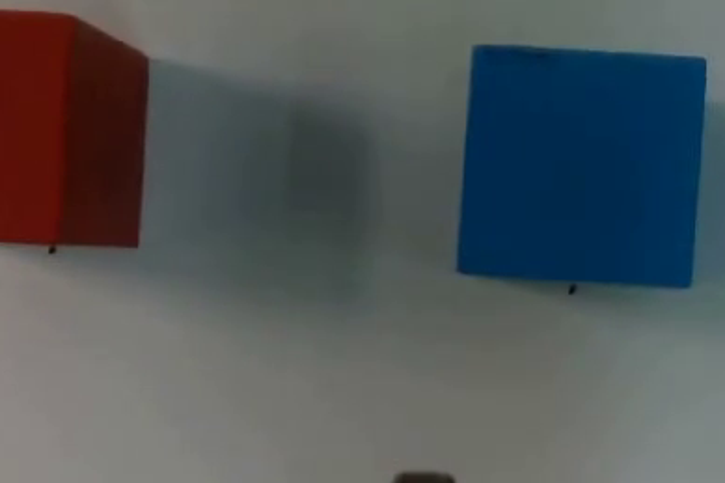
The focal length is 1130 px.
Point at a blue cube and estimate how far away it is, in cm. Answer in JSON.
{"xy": [584, 165], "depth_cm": 23.9}
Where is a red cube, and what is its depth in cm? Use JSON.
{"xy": [12, 129], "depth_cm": 24.2}
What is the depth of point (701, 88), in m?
0.239
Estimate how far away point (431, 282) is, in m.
0.291
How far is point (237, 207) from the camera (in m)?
0.293
